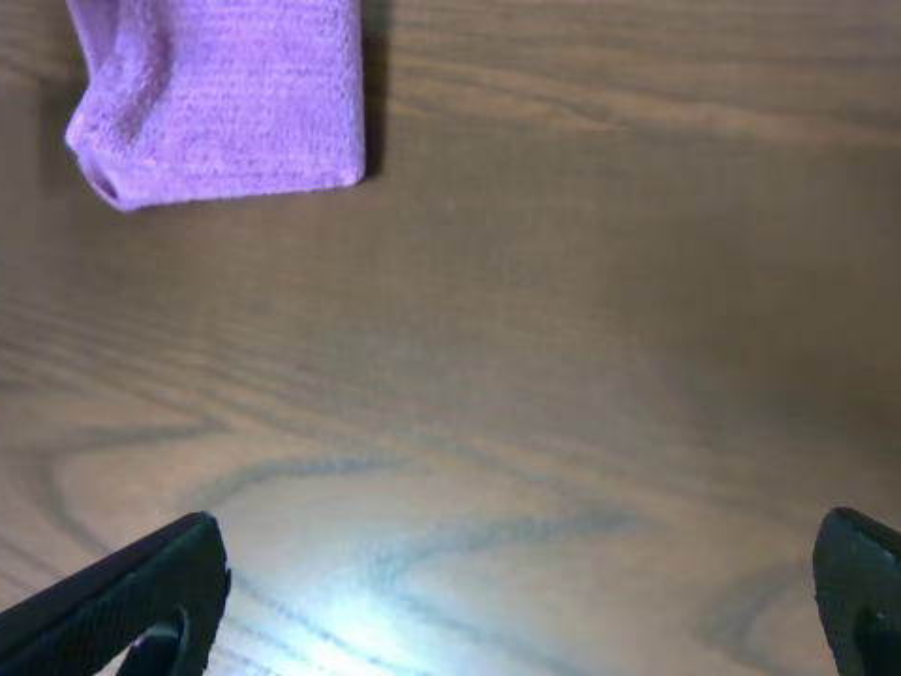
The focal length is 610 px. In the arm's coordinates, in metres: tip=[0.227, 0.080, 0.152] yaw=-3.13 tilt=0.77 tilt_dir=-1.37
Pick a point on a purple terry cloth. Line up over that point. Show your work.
Purple terry cloth: at (218, 115)
Spot straight below the gripper: (586, 548)
Error right in the picture ≈ -0.171 m
Error up in the picture ≈ 0.201 m
Picture right, in the arm's axes = (cos(yaw), sin(yaw)) = (cos(-3.13), sin(-3.13)) = (-1.000, -0.012)
Picture up, in the arm's axes = (-sin(yaw), cos(yaw)) = (0.012, -1.000)
Move = error right * picture right + error up * picture up = -0.171 * (-1.000, -0.012) + 0.201 * (0.012, -1.000) = (0.173, -0.199) m
Target = tip + move = (0.227, 0.080) + (0.173, -0.199) = (0.400, -0.119) m
Length of the move = sqrt(0.173^2 + (-0.199)^2) = 0.264 m
Lined up before moving (within 0.02 m)? 0.264 >= 0.02, so no
